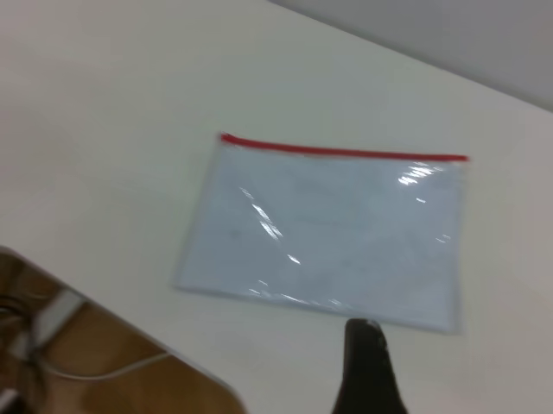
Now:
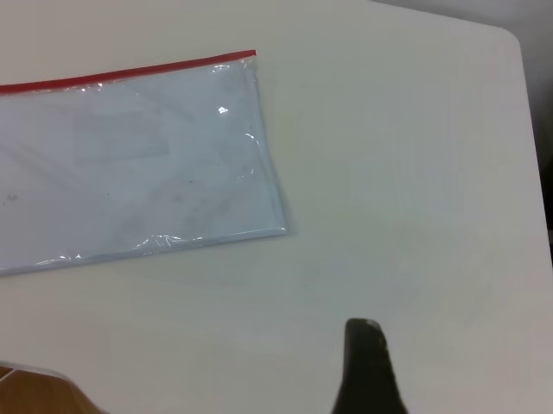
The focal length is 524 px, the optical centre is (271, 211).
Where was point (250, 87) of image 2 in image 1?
[456, 190]
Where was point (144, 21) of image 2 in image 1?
[377, 109]
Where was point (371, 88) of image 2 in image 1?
out of view
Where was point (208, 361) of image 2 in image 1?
out of view
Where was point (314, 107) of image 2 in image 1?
[514, 225]
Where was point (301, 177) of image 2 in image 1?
[484, 288]
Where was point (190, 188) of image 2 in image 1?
[378, 267]
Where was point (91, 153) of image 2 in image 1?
[304, 213]
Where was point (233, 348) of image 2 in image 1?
out of view
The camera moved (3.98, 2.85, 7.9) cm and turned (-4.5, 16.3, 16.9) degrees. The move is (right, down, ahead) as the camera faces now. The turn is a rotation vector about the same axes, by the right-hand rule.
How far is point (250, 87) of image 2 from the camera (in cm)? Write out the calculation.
Same point in image 1: (456, 190)
Lens distortion: small
Without the rotation = (456, 190) rotated by (4.5, -16.3, -16.9) degrees = (284, 122)
Shift in y = 122 − 87 = 35 px
Pixels from centre = 122 − 211 = -89 px
Depth = (focal length × move down − pixels from centre × move ahead) ÷ shift = (524 × 2.85 − (-89) × 7.9) ÷ 35 = (1493.4 − (-703.1)) ÷ 35 = 2196.5 ÷ 35 = 62.8 cm
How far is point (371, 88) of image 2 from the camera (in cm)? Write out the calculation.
Same point in image 1: out of view, so can't triangulate
Depth by eye ≈ 63.4 cm
